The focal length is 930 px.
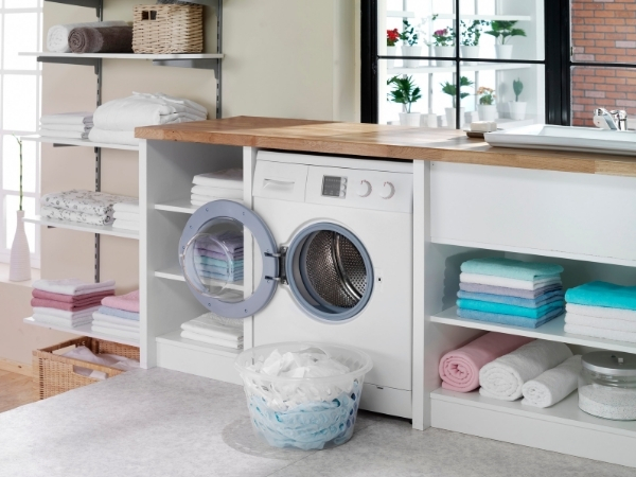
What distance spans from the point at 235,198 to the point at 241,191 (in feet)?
0.13

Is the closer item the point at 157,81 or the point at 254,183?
the point at 254,183

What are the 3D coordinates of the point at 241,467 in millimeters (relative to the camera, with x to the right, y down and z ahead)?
(-225, 673, 2721)

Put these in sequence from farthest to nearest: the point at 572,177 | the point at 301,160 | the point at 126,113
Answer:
the point at 126,113 > the point at 301,160 > the point at 572,177

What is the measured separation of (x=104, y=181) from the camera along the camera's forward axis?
15.1 feet

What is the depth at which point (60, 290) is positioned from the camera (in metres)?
4.18

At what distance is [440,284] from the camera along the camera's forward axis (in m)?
3.04

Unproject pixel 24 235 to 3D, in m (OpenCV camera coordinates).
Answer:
(-1.59, -0.01, 5.05)

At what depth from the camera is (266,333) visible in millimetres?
3334

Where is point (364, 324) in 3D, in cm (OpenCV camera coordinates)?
(15, 29, 308)

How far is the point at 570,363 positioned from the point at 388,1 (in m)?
1.68

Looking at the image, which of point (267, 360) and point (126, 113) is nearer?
point (267, 360)

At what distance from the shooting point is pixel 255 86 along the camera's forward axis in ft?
13.3

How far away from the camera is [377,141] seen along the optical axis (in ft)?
9.92

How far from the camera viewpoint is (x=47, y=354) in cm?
418

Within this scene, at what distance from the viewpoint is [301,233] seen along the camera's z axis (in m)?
3.17

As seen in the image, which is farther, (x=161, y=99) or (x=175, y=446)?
(x=161, y=99)

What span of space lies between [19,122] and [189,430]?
9.82 ft

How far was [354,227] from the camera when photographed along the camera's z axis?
3059 millimetres

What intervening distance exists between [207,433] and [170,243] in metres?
0.98

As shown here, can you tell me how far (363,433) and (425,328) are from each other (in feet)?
1.30

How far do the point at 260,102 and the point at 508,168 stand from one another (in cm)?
157

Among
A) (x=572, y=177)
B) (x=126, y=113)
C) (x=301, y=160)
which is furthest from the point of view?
(x=126, y=113)
